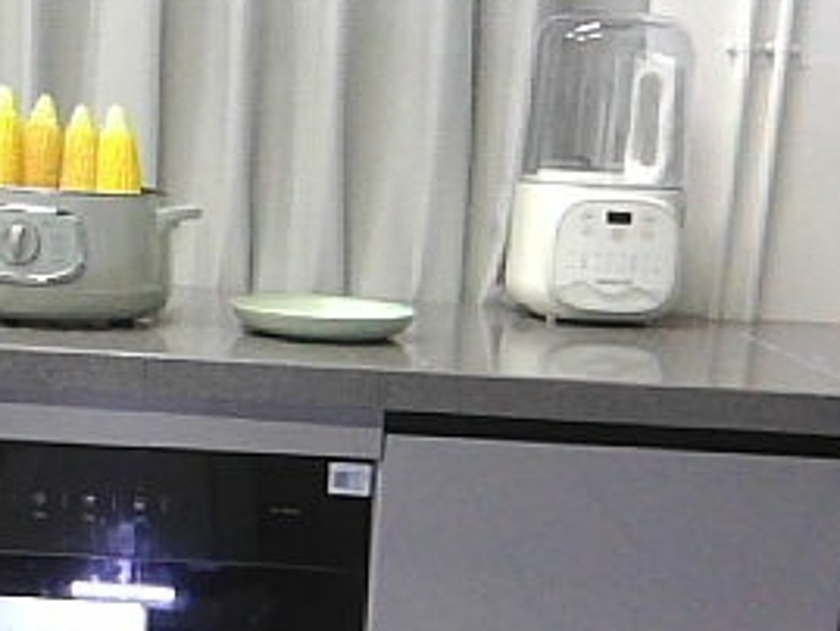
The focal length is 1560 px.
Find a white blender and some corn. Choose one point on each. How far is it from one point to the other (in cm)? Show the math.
White blender: at (594, 226), depth ≈ 183.7 cm
Corn: at (82, 139), depth ≈ 168.2 cm
Difference in the image plane ≈ 57.5 cm
Depth difference = 183.7 - 168.2 = 15.5 cm
Total distance = √(difference in the image plane² + depth difference²) = √(57.5² + 15.5²) = 59.6 cm
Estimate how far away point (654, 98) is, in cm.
185.3
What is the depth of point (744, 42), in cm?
198.9
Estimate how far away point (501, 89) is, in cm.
201.1
